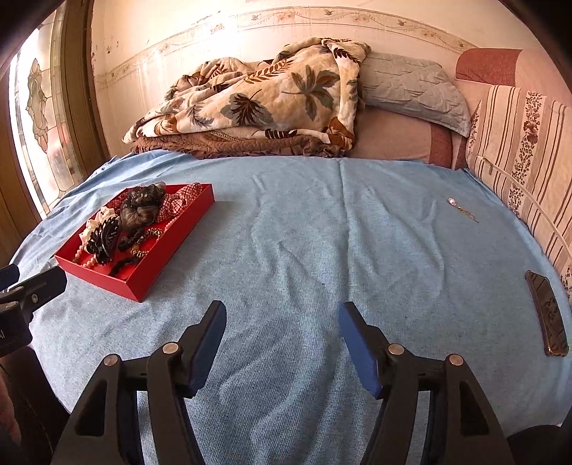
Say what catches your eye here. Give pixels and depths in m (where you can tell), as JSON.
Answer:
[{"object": "thin chain", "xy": [461, 209]}, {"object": "phone", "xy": [546, 314]}, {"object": "blue cloth", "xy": [304, 250], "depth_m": 0.273}, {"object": "folded leaf-print blanket", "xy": [257, 100], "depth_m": 0.476}]

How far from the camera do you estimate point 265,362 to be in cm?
16.2

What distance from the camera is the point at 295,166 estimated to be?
48.4 cm

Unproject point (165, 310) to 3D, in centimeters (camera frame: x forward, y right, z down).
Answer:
(20.2, -12.4, 6.7)

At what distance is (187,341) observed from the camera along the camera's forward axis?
0.256 ft

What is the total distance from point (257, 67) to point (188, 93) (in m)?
0.294

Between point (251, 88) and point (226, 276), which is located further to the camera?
point (251, 88)

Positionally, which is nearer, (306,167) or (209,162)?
(306,167)

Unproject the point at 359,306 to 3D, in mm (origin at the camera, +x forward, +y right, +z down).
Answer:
(202, 76, 59)

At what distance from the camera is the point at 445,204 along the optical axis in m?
0.341

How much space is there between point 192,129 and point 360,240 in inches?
22.53

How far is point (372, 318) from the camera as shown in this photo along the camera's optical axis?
0.622 ft

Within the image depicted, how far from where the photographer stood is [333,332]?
0.596 ft

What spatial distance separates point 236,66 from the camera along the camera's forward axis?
61.6 centimetres

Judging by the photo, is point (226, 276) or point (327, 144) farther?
point (327, 144)

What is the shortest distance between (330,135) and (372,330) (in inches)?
22.18

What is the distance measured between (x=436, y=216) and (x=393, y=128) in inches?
13.64

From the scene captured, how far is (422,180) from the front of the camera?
1.385 feet
